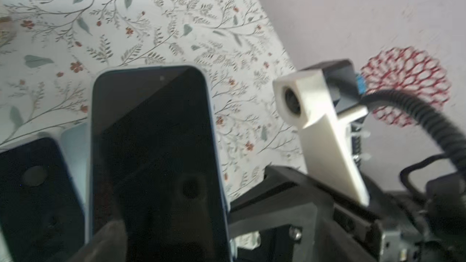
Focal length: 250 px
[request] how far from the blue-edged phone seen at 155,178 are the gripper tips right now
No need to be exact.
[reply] approximately 0.06 m
